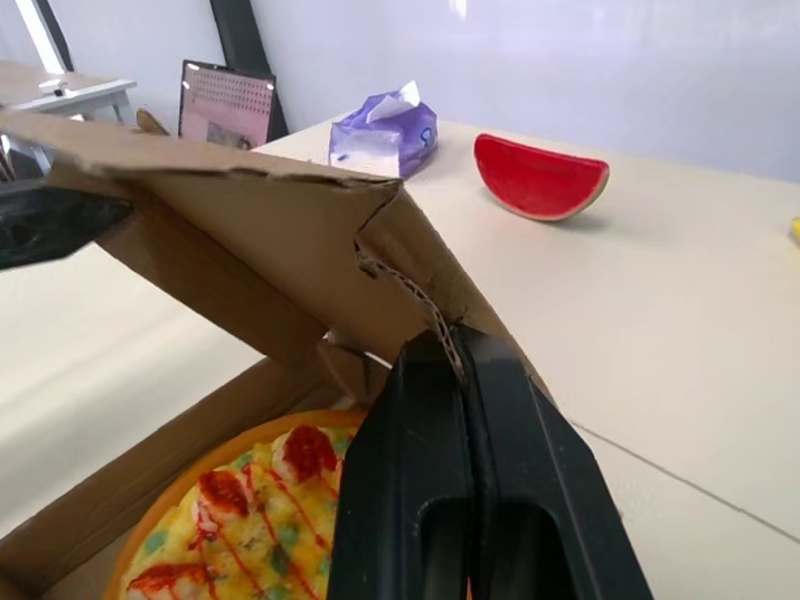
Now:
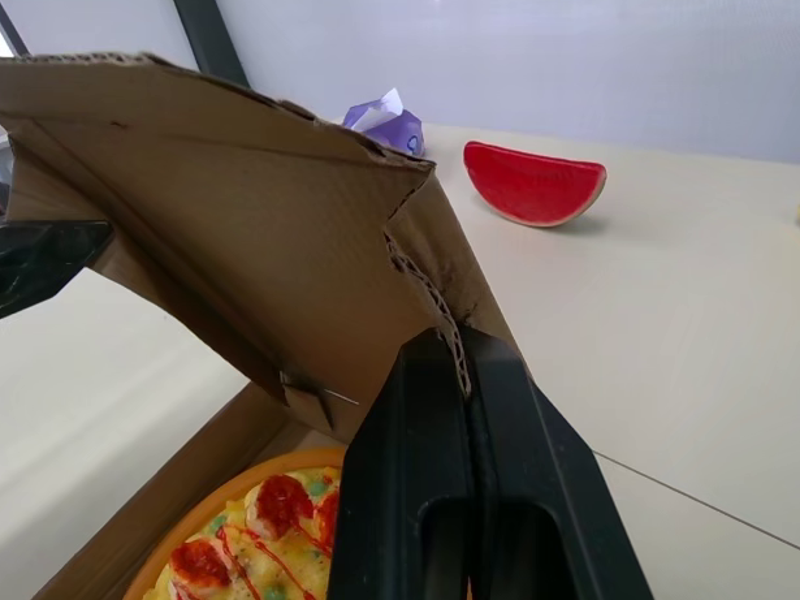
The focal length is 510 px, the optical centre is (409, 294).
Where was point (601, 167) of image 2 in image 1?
[605, 164]
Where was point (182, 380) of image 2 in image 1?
[185, 335]
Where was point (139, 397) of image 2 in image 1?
[142, 348]
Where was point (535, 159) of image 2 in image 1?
[542, 154]
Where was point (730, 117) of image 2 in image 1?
[738, 136]
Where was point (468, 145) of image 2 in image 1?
[479, 137]
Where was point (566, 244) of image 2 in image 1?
[566, 238]
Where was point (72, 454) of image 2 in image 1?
[73, 394]
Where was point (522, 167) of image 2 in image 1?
[529, 161]
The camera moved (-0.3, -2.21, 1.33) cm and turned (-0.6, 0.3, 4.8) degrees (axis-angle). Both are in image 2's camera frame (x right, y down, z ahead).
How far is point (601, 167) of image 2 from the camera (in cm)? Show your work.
In image 1: (605, 164)
Lens distortion: small
Corrected for the turn = (605, 164) rotated by (0.6, -0.3, -4.8) degrees = (591, 143)
Shift in y = 143 - 167 = -24 px
Pixels from centre = 143 - 294 = -151 px
Depth = (focal length * move down - pixels from centre * move ahead) / shift = (510 * (-2.21) - (-151) * 1.33) / (-24) = (-1127.1 - (-200.83)) / (-24) = -926.27 / (-24) = 38.6 cm
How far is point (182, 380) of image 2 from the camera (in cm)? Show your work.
In image 1: (185, 335)
Lens distortion: small
Corrected for the turn = (185, 335) rotated by (0.6, -0.3, -4.8) degrees = (186, 348)
Shift in y = 348 - 380 = -32 px
Pixels from centre = 348 - 294 = 54 px
Depth = (focal length * move down - pixels from centre * move ahead) / shift = (510 * (-2.21) - 54 * 1.33) / (-32) = (-1127.1 - 71.82) / (-32) = -1198.92 / (-32) = 37.5 cm
